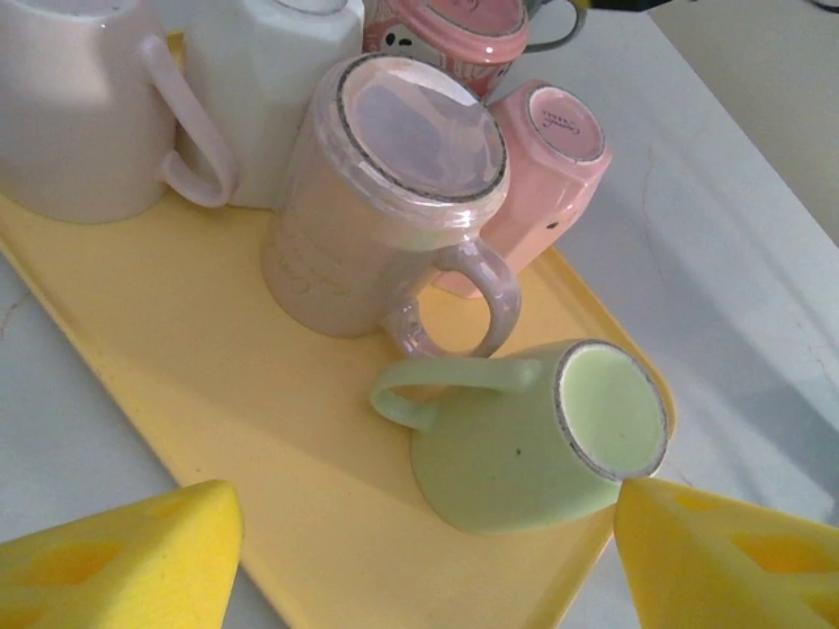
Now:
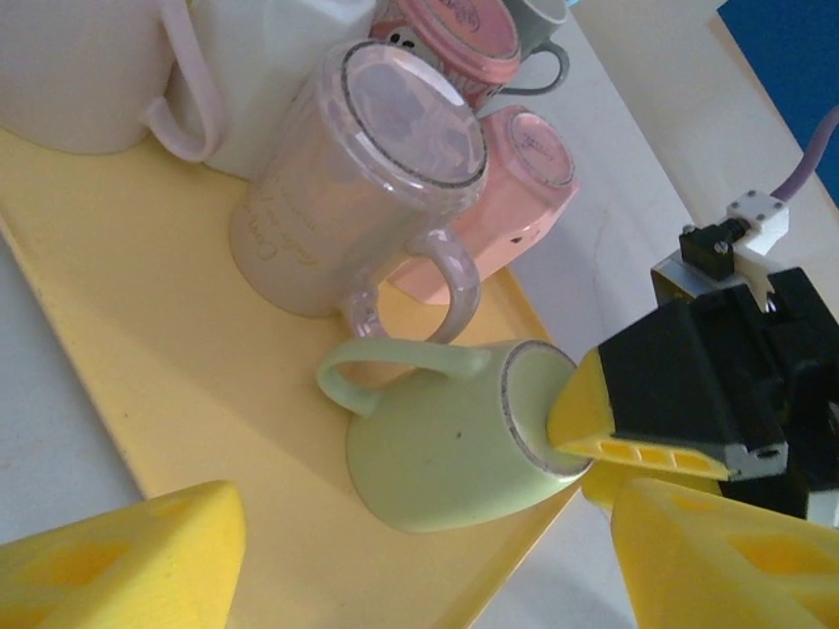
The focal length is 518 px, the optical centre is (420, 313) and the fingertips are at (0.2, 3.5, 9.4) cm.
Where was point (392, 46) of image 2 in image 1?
[387, 55]
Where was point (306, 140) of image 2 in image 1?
[313, 177]
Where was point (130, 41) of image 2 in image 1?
[128, 111]
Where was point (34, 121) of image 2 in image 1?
[59, 202]
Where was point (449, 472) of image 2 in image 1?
[514, 487]
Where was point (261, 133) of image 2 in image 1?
[274, 164]
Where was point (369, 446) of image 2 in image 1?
[433, 461]
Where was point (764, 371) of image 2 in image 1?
out of view
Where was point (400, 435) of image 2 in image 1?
[461, 451]
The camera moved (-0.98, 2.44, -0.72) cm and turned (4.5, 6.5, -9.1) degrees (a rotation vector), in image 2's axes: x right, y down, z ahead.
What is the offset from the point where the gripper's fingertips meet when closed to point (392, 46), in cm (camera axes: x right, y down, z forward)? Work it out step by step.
Match in image 1: (387, 55)
Lens distortion: small
Corrected for the turn = (387, 55) rotated by (-4.5, -6.5, 9.1) degrees = (367, 95)
Shift in y = 95 - 46 = 49 px
Pixels from centre = 95 - 313 = -218 px
Depth = (focal length * move down - pixels from centre * move ahead) / shift = (518 * 2.44 - (-218) * (-0.72)) / 49 = (1263.92 - 156.96) / 49 = 1106.96 / 49 = 22.6 cm
Right of the camera ~ -1.2 cm
Down from the camera ~ -11.8 cm
Offset = (right, down, depth) - fingertips = (-1.2, -11.8, 22.6) - (0.2, 3.5, 9.4) = (-1.4, -15.3, 13.2) cm
Would the fingertips close on that exact spot? no
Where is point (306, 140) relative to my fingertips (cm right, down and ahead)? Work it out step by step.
Match in image 1: (313, 177)
Lens distortion: small
Corrected for the turn = (313, 177) rotated by (-4.5, -6.5, 9.1) degrees = (273, 197)
Shift in y = 197 - 140 = 57 px
Pixels from centre = 197 - 313 = -116 px
Depth = (focal length * move down - pixels from centre * move ahead) / shift = (518 * 2.44 - (-116) * (-0.72)) / 57 = (1263.92 - 83.52) / 57 = 1180.4 / 57 = 20.7 cm
Right of the camera = (x - centre x) * depth / focal length = (306 - 420) * 20.7 / 518 = -4.6 cm
Down from the camera = (y - centre y) * depth / focal length = (140 - 313) * 20.7 / 518 = -6.9 cm
Offset = (right, down, depth) - fingertips = (-4.6, -6.9, 20.7) - (0.2, 3.5, 9.4) = (-4.8, -10.4, 11.3) cm
Would the fingertips close on that exact spot? no
